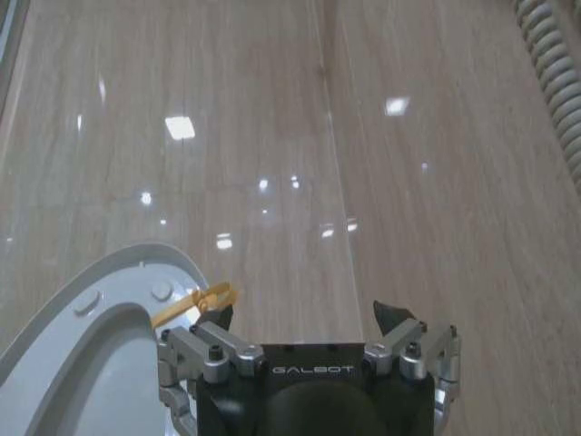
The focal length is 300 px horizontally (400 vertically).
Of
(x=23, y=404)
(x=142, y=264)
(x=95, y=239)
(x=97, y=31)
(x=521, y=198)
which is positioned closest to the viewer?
(x=521, y=198)

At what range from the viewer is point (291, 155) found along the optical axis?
2.873 feet

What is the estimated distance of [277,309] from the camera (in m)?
0.713

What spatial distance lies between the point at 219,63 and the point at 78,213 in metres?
0.550

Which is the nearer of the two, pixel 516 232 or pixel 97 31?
pixel 516 232

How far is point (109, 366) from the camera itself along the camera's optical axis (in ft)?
1.610

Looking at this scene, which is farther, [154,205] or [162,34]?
[162,34]

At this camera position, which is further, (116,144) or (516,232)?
(116,144)

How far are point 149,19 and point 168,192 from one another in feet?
1.811

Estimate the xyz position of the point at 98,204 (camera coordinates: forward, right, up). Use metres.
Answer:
(0.788, -0.543, 0.040)

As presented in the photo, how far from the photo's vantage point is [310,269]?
0.756 m

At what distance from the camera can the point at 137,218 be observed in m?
0.780

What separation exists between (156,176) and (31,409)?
0.511 meters

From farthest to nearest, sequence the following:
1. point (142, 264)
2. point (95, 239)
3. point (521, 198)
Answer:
1. point (95, 239)
2. point (142, 264)
3. point (521, 198)

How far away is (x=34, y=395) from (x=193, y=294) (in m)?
0.257

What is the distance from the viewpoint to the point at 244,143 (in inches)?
34.66

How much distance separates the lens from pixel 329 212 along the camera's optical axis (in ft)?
2.688

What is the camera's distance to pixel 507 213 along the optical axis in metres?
0.266

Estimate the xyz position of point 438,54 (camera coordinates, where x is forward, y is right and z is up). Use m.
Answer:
(0.350, 0.173, 0.154)

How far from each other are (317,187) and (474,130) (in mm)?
566

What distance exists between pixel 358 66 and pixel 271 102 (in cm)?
36.6

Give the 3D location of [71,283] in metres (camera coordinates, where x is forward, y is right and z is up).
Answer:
(0.523, -0.412, -0.082)

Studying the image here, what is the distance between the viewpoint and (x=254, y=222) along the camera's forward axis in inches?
31.33
